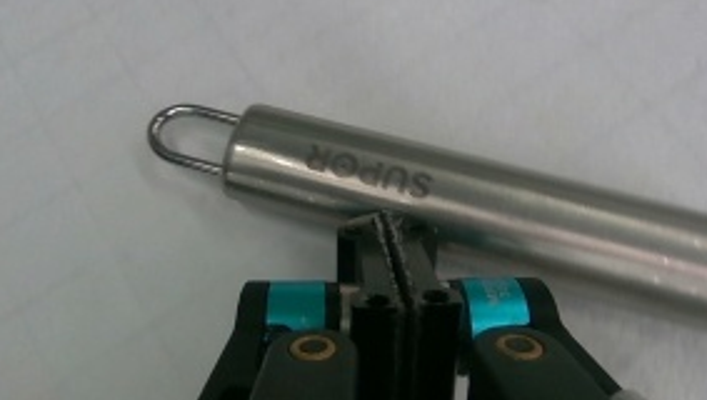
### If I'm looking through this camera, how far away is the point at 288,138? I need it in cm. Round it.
Around 11 centimeters

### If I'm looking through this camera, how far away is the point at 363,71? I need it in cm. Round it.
Around 13 centimeters

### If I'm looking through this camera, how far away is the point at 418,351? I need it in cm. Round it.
Around 7 centimeters

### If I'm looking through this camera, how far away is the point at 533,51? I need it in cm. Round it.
Around 13 centimeters

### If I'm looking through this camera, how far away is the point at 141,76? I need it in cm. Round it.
Around 13 centimeters

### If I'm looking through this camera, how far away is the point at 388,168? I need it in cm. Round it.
Around 10 centimeters

